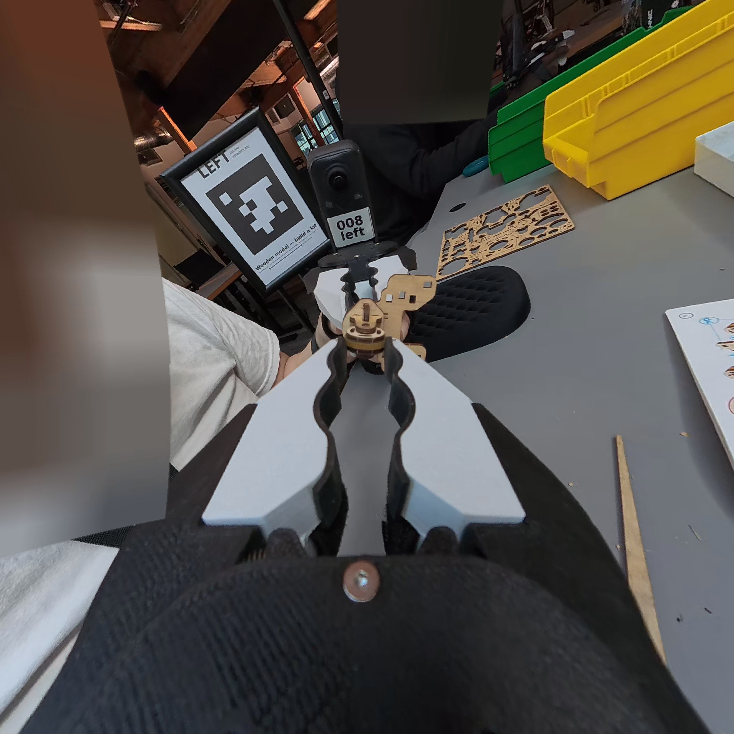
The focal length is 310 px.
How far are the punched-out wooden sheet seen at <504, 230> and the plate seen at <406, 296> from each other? 0.361 meters.
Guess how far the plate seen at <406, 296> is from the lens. 0.151 meters.
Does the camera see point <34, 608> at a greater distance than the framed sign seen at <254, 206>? No.
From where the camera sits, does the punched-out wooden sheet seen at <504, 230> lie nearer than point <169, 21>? Yes.
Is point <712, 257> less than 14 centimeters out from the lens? No.
